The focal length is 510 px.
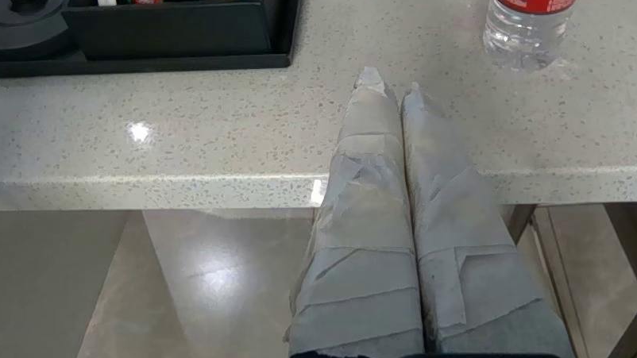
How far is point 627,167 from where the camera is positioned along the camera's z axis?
13.30 inches

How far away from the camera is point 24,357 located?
1108 millimetres

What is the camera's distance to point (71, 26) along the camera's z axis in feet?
1.389

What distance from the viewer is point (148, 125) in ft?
1.343

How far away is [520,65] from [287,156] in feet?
0.665

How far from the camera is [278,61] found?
42.6 cm

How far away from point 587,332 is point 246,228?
0.870 meters

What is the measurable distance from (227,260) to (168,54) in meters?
1.008

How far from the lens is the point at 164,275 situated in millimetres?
1389

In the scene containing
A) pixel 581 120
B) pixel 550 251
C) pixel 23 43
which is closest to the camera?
pixel 581 120

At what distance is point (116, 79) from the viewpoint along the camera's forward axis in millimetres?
443

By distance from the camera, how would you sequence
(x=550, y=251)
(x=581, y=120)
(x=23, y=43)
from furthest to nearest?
1. (x=550, y=251)
2. (x=23, y=43)
3. (x=581, y=120)

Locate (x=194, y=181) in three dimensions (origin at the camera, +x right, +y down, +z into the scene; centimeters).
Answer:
(-8.9, 0.1, 37.9)

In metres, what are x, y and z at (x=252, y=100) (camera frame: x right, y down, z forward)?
(-0.053, -0.064, 0.413)

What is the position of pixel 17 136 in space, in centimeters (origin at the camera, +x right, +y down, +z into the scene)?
(-23.7, -3.4, 41.5)

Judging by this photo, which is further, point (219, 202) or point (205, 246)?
point (205, 246)

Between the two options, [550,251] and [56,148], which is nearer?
[56,148]

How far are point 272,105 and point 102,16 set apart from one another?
0.156m

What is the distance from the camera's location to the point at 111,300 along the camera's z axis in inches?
53.61

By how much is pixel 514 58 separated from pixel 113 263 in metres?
1.296

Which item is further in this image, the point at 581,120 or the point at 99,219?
the point at 99,219

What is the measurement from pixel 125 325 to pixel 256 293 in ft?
1.076

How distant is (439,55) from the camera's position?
1.387 feet
